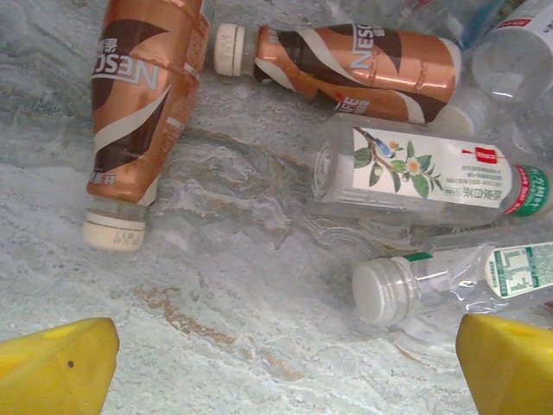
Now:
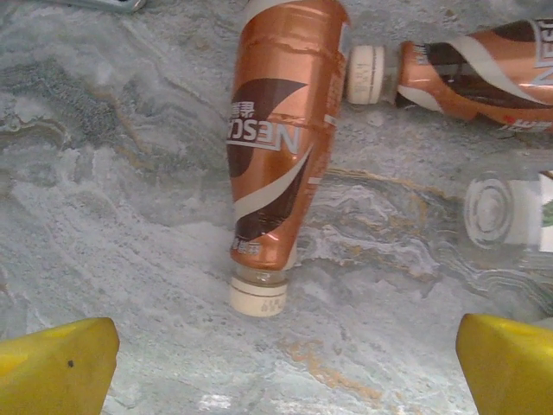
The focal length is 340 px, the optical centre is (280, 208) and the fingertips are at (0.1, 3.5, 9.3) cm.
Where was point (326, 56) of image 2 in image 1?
[187, 12]
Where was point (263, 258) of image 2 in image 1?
[118, 188]
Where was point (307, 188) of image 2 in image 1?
[166, 127]
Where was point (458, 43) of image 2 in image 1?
[303, 32]
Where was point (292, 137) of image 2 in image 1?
[151, 73]
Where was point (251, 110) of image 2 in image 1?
[114, 45]
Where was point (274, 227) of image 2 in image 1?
[132, 160]
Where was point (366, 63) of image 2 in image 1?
[229, 35]
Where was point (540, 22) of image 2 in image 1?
[357, 25]
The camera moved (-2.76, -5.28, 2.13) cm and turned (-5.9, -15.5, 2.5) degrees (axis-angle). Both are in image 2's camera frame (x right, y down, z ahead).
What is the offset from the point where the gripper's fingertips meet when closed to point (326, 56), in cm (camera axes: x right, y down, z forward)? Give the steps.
Same point in image 1: (187, 12)
Lens distortion: small
With the camera's turn undone = (187, 12) rotated by (5.9, 15.5, -2.5) degrees = (269, -26)
Shift in y = -26 - 56 = -82 px
Pixels from centre = -26 - 208 = -234 px
Depth = (focal length * move down - pixels from centre * move ahead) / shift = (340 * (-5.28) - (-234) * 2.13) / (-82) = (-1795.2 - (-498.42)) / (-82) = -1296.78 / (-82) = 15.8 cm
Right of the camera = (x - centre x) * depth / focal length = (326 - 280) * 15.8 / 340 = 2.1 cm
Down from the camera = (y - centre y) * depth / focal length = (56 - 208) * 15.8 / 340 = -7.1 cm
Offset = (right, down, depth) - fingertips = (2.1, -7.1, 15.8) - (0.1, 3.5, 9.3) = (2.0, -10.6, 6.5) cm
Between the fingers? no
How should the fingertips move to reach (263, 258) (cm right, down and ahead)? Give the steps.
Same point in image 1: (118, 188)
Lens distortion: small
With the camera's turn undone = (118, 188) rotated by (5.9, 15.5, -2.5) degrees = (218, 160)
Shift in y = 160 - 258 = -98 px
Pixels from centre = 160 - 208 = -48 px
Depth = (focal length * move down - pixels from centre * move ahead) / shift = (340 * (-5.28) - (-48) * 2.13) / (-98) = (-1795.2 - (-102.24)) / (-98) = -1692.96 / (-98) = 17.3 cm
Right of the camera = (x - centre x) * depth / focal length = (263 - 280) * 17.3 / 340 = -0.9 cm
Down from the camera = (y - centre y) * depth / focal length = (258 - 208) * 17.3 / 340 = 2.5 cm
Offset = (right, down, depth) - fingertips = (-0.9, 2.5, 17.3) - (0.1, 3.5, 9.3) = (-1.0, -1.0, 8.0) cm
Between the fingers? no
